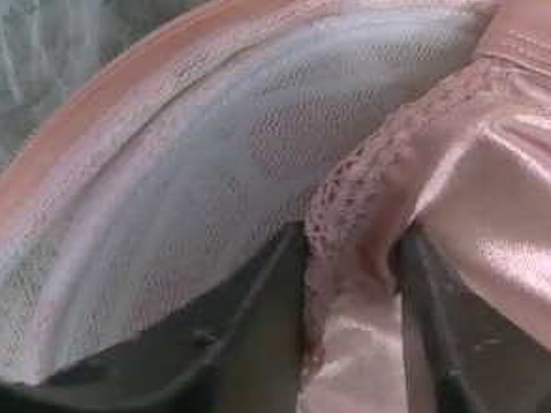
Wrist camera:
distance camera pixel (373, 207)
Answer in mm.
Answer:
The z-distance from the camera to pixel (373, 207) is 140 mm.
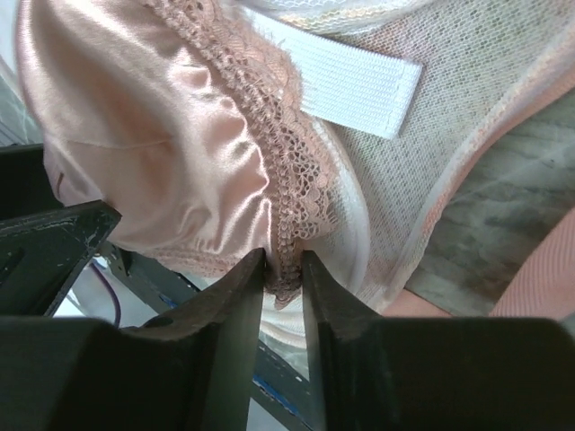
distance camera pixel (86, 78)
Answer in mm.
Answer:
The z-distance from the camera to pixel (86, 78) is 126 mm.
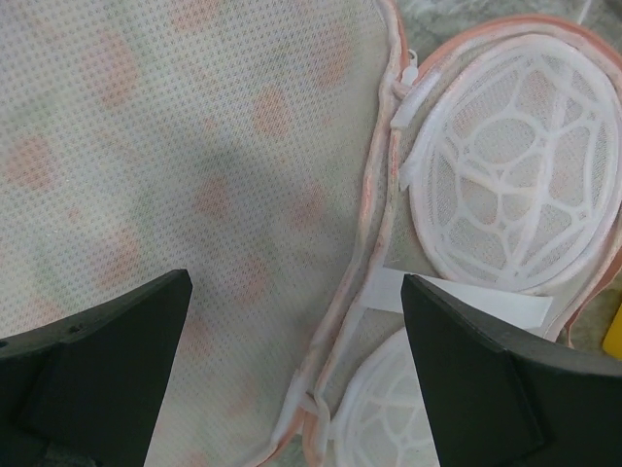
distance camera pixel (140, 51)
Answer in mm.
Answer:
The z-distance from the camera to pixel (140, 51) is 166 mm.
